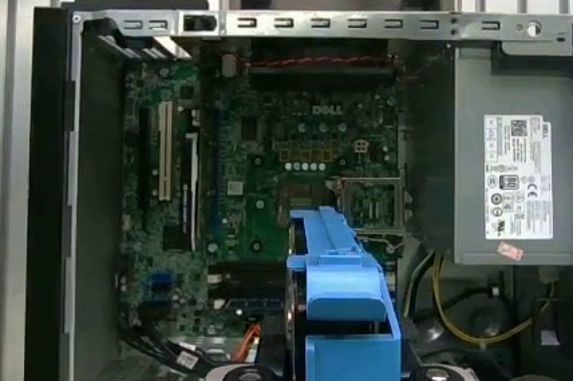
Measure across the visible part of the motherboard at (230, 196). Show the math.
Actual size ≈ 24.4 cm
Endpoints: (124, 193), (403, 202)
Size in pixels = √((403 − 124)² + (202 − 193)²) = 279 px
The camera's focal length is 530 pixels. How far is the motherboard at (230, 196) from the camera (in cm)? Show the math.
Distance from the camera = focal length × actual size ÷ size in pixels = 530 × 24.4 ÷ 279 = 46.4 cm
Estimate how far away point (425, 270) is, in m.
0.459
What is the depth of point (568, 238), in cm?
32.8
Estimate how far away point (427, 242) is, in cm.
39.3
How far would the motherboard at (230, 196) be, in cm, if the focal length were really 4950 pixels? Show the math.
Distance from the camera = focal length × actual size ÷ size in pixels = 4950 × 24.4 ÷ 279 = 432.9 cm
